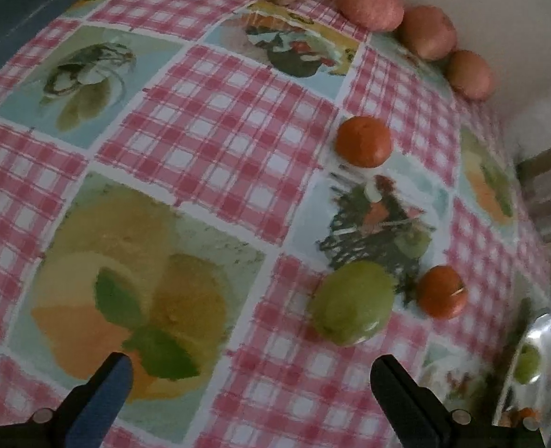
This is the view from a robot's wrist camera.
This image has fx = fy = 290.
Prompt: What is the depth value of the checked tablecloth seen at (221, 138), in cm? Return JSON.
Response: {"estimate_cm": 16.7}

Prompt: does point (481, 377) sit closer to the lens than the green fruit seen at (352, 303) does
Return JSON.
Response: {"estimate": false}

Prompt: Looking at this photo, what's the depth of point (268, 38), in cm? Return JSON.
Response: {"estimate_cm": 20.9}

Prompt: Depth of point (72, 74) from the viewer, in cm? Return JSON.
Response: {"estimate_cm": 15.4}

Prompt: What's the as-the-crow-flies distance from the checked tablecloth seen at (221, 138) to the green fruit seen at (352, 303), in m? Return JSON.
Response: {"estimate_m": 0.118}

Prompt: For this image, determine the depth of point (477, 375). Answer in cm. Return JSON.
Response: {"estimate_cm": 17.7}

